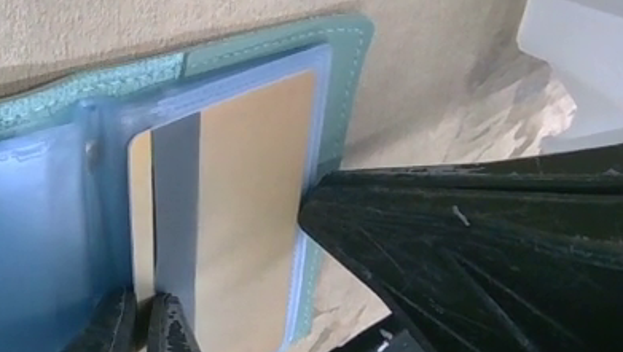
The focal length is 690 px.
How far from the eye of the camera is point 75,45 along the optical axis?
0.384 feet

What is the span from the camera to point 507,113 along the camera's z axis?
0.270 metres

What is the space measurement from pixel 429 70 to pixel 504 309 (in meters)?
0.081

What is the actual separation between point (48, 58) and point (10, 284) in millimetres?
43

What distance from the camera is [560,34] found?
230 mm

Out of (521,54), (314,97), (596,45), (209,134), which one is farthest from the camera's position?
(521,54)

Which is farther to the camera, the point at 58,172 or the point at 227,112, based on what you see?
the point at 227,112

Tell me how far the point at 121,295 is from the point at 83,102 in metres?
0.040

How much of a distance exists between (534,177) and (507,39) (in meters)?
0.098

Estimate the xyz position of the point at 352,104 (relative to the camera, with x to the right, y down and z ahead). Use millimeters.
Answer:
(10, -19, 190)

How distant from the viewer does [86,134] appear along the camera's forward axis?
0.406ft

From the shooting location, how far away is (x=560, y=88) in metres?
0.296

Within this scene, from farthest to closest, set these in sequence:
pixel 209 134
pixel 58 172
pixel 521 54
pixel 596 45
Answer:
pixel 521 54 → pixel 596 45 → pixel 209 134 → pixel 58 172

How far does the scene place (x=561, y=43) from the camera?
232mm

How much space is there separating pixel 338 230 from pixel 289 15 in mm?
57

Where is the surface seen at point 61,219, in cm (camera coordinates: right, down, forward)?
(-4.8, 0.8, 12.5)

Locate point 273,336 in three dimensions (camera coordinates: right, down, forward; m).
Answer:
(-0.013, 0.050, 0.215)

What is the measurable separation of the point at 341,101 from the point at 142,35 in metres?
0.069

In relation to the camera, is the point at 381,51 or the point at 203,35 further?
the point at 381,51

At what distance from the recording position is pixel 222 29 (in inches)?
5.60

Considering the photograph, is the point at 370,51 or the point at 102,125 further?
the point at 370,51

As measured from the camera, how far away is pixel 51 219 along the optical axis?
124mm

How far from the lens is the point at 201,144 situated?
14.8 centimetres
